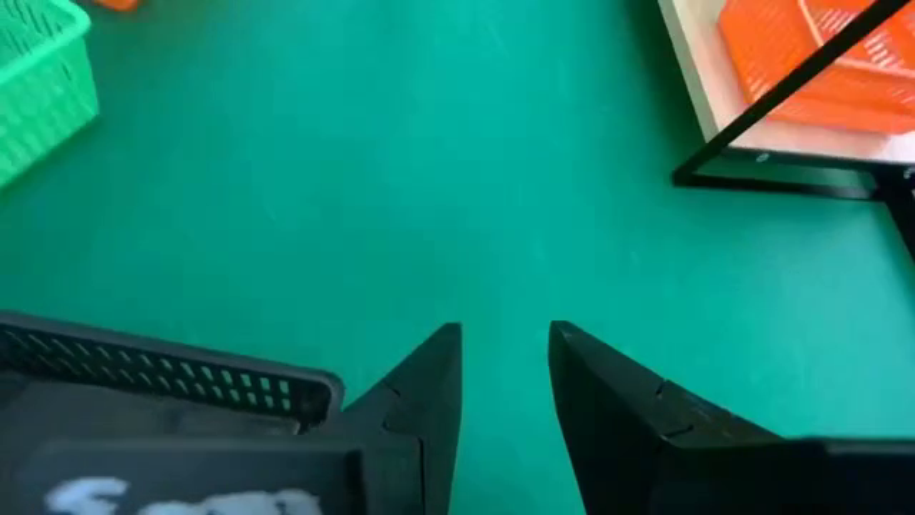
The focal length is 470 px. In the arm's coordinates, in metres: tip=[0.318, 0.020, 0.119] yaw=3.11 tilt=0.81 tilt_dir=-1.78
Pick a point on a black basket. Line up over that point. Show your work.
Black basket: pixel (59, 351)
Spot straight below the gripper: (431, 411)
Offset right in the picture ≈ -0.140 m
Offset up in the picture ≈ 0.011 m
Picture right, in the arm's axes = (cos(yaw), sin(yaw)) = (cos(3.11), sin(3.11)) = (-1.000, 0.032)
Picture up, in the arm's axes = (-sin(yaw), cos(yaw)) = (-0.032, -1.000)
Move = offset right * picture right + offset up * picture up = -0.140 * (-1.000, 0.032) + 0.011 * (-0.032, -1.000) = (0.140, -0.015) m
Target = tip + move = (0.318, 0.020) + (0.140, -0.015) = (0.458, 0.005) m
Distance to move = sqrt(0.140^2 + (-0.015)^2) = 0.141 m
Lined up to begin with (within 0.02 m)? 0.141 >= 0.02, so no
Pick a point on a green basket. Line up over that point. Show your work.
Green basket: pixel (49, 102)
Spot straight below the gripper: (431, 411)
Offset right in the picture ≈ -0.179 m
Offset up in the picture ≈ 0.119 m
Picture right, in the arm's axes = (cos(yaw), sin(yaw)) = (cos(3.11), sin(3.11)) = (-1.000, 0.032)
Picture up, in the arm's axes = (-sin(yaw), cos(yaw)) = (-0.032, -1.000)
Move = offset right * picture right + offset up * picture up = -0.179 * (-1.000, 0.032) + 0.119 * (-0.032, -1.000) = (0.175, -0.125) m
Target = tip + move = (0.318, 0.020) + (0.175, -0.125) = (0.493, -0.105) m
Distance to move = sqrt(0.175^2 + (-0.125)^2) = 0.215 m
Lined up to begin with (within 0.02 m)? 0.215 >= 0.02, so no
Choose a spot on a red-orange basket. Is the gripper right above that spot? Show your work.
Red-orange basket: pixel (859, 97)
Spot straight below the gripper: (431, 411)
Offset right in the picture ≈ 0.245 m
Offset up in the picture ≈ 0.179 m
Picture right, in the arm's axes = (cos(yaw), sin(yaw)) = (cos(3.11), sin(3.11)) = (-1.000, 0.032)
Picture up, in the arm's axes = (-sin(yaw), cos(yaw)) = (-0.032, -1.000)
Move = offset right * picture right + offset up * picture up = 0.245 * (-1.000, 0.032) + 0.179 * (-0.032, -1.000) = (-0.251, -0.171) m
Target = tip + move = (0.318, 0.020) + (-0.251, -0.171) = (0.067, -0.151) m
Distance to move = sqrt((-0.251)^2 + (-0.171)^2) = 0.304 m
Lined up (within 0.02 m)? 0.304 >= 0.02, so no
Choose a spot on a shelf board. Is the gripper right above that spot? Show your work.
Shelf board: pixel (696, 40)
Spot straight below the gripper: (431, 411)
Offset right in the picture ≈ 0.167 m
Offset up in the picture ≈ 0.237 m
Picture right, in the arm's axes = (cos(yaw), sin(yaw)) = (cos(3.11), sin(3.11)) = (-1.000, 0.032)
Picture up, in the arm's axes = (-sin(yaw), cos(yaw)) = (-0.032, -1.000)
Move = offset right * picture right + offset up * picture up = 0.167 * (-1.000, 0.032) + 0.237 * (-0.032, -1.000) = (-0.175, -0.232) m
Target = tip + move = (0.318, 0.020) + (-0.175, -0.232) = (0.143, -0.212) m
Distance to move = sqrt((-0.175)^2 + (-0.232)^2) = 0.291 m
Lined up (within 0.02 m)? 0.291 >= 0.02, so no
